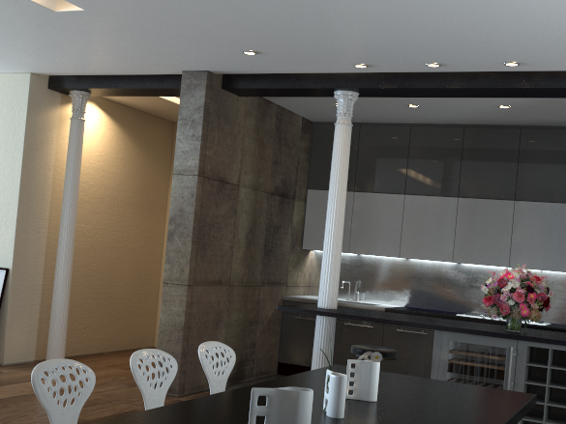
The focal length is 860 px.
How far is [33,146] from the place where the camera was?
8759mm

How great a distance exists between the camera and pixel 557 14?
17.6 ft

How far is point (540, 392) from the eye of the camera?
22.5ft

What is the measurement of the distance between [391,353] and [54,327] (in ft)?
12.3

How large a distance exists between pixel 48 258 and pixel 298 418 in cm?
653

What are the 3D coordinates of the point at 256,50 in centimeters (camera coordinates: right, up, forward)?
(-21, 130, 693)

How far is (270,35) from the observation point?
6.41 m

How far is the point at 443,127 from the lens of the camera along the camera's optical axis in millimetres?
9707

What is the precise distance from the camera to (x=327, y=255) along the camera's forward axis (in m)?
7.71

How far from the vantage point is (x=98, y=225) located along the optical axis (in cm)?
989

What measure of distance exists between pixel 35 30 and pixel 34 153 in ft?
7.19

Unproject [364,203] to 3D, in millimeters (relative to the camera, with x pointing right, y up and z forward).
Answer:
(934, 98, 9987)

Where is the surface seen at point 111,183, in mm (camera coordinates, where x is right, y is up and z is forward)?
(-2032, 333, 10097)

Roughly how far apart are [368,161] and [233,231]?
2.22m

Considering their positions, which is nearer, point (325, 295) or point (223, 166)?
point (325, 295)

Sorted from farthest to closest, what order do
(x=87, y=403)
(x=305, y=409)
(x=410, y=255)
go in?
(x=410, y=255), (x=87, y=403), (x=305, y=409)

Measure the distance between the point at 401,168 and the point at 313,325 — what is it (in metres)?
2.05

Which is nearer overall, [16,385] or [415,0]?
[415,0]

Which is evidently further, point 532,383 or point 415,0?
point 532,383

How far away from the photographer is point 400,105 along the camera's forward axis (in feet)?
28.9

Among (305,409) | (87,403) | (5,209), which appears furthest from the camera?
(5,209)

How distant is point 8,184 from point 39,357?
1.89 meters

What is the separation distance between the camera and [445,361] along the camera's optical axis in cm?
686
